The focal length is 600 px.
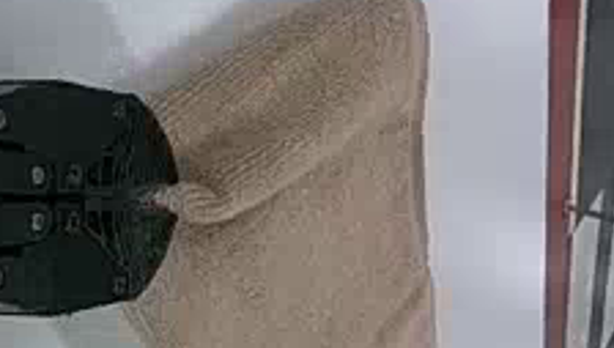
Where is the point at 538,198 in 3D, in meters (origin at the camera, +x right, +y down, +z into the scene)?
(0.219, 0.023, 0.540)

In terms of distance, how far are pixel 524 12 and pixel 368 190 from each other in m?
0.227

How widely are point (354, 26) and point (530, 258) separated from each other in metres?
0.397

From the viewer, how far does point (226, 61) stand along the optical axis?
0.227 meters

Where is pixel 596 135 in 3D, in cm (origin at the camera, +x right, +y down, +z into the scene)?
(179.9, -24.1, 351.7)

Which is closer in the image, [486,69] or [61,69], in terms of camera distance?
[61,69]

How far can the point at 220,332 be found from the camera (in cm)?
24.8

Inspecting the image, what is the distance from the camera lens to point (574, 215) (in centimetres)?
345.1

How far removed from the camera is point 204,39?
0.228m

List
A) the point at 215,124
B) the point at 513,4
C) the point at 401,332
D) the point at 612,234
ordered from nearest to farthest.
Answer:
1. the point at 215,124
2. the point at 401,332
3. the point at 513,4
4. the point at 612,234

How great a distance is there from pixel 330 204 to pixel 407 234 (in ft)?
0.227

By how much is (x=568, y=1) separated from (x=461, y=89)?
2710 mm

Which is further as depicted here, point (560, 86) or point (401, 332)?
point (560, 86)

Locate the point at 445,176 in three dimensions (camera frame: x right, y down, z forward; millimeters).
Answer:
(94, 2, 394)

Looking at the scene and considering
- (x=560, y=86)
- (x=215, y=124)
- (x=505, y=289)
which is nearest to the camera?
(x=215, y=124)

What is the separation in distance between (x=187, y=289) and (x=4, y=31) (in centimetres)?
10.7

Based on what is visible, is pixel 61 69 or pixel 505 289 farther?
pixel 505 289

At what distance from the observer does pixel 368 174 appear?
0.291 meters

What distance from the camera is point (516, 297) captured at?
21.93 inches

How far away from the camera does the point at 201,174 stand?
0.218 m

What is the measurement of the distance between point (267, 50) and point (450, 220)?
0.754 feet

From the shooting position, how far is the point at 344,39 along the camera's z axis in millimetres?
244

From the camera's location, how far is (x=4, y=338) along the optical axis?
19.6cm
